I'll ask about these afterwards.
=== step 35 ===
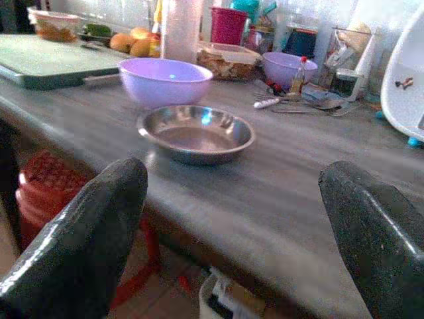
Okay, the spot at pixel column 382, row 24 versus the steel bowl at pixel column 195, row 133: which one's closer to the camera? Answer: steel bowl at pixel column 195, row 133
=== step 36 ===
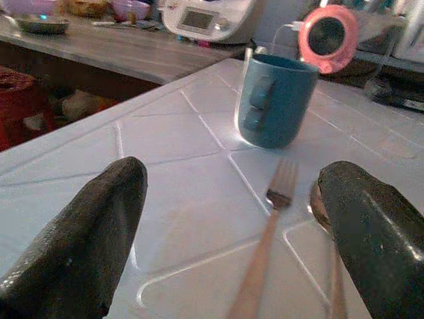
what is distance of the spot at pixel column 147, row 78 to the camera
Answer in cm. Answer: 48.9
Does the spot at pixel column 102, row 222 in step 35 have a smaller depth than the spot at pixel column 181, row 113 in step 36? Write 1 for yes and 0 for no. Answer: 1
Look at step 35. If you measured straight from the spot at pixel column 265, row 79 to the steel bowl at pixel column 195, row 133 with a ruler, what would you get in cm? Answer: 39.7
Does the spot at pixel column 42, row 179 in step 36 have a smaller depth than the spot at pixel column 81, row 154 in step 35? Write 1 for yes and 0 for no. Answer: 1
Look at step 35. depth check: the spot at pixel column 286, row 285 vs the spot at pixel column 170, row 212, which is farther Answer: spot at pixel column 170, row 212
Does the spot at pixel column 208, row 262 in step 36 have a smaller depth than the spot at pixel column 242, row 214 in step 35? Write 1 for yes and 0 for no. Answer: 1
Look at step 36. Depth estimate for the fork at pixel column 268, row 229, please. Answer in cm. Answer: 18.2
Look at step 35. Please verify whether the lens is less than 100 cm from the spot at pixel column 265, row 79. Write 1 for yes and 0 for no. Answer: 1
